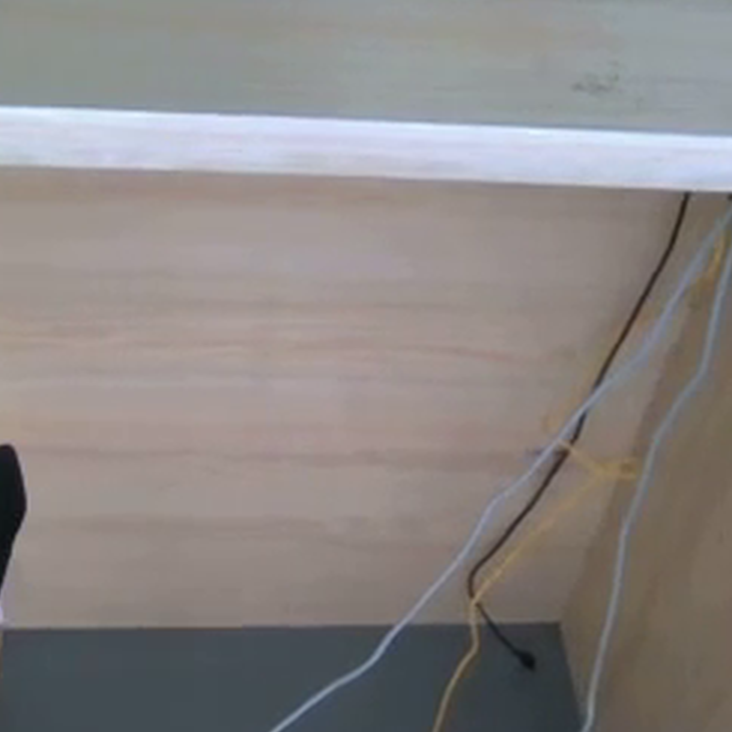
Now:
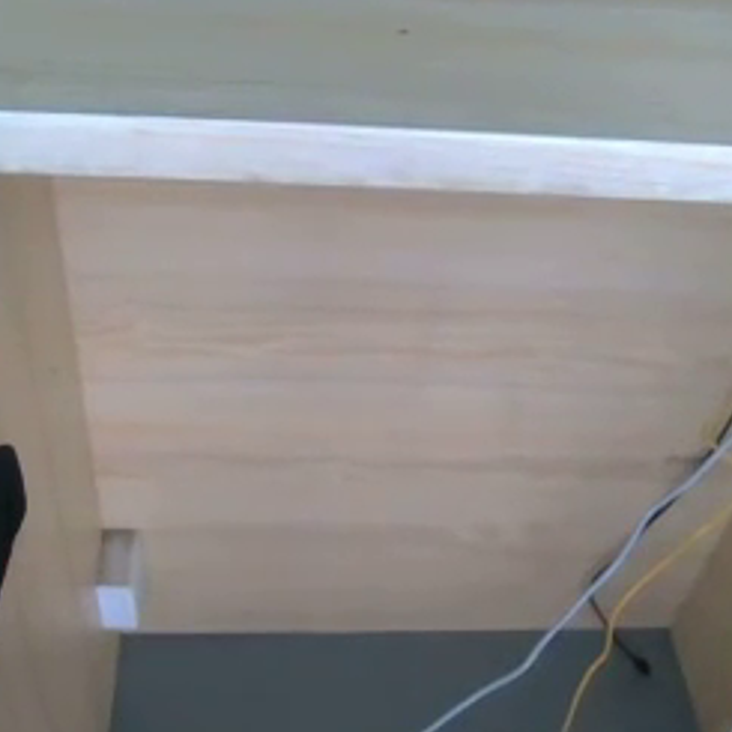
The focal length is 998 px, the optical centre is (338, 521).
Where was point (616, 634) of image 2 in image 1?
[493, 629]
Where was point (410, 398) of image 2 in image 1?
[257, 391]
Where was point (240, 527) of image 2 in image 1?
[106, 521]
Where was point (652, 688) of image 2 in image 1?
[536, 683]
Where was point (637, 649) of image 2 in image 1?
[521, 645]
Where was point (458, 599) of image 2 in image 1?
[337, 594]
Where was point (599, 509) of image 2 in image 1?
[466, 503]
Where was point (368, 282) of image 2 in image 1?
[196, 274]
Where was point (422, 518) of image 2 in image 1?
[288, 512]
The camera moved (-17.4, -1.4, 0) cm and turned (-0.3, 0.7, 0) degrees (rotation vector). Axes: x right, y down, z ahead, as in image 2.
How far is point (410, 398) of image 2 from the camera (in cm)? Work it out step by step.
Same point in image 1: (257, 391)
Lens distortion: small
With the camera's turn undone = (257, 391) rotated by (0.3, -0.7, 0) degrees = (245, 386)
Disparity in x = 245 - 410 = -165 px
Pixels from centre = 245 - 338 = -93 px
Depth = (focal length * move right - pixels from centre * move ahead) / disparity = (998 * (-17.4) - (-93) * 0) / (-165) = (-17365.2 - 0) / (-165) = -17365.2 / (-165) = 105.2 cm
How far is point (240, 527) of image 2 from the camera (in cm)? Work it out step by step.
Same point in image 1: (106, 521)
Lens distortion: small
With the camera's turn undone = (106, 521) rotated by (0.3, -0.7, 0) degrees = (93, 516)
Disparity in x = 93 - 240 = -147 px
Pixels from centre = 93 - 338 = -245 px
Depth = (focal length * move right - pixels from centre * move ahead) / disparity = (998 * (-17.4) - (-245) * 0) / (-147) = (-17365.2 - 0) / (-147) = -17365.2 / (-147) = 118.1 cm
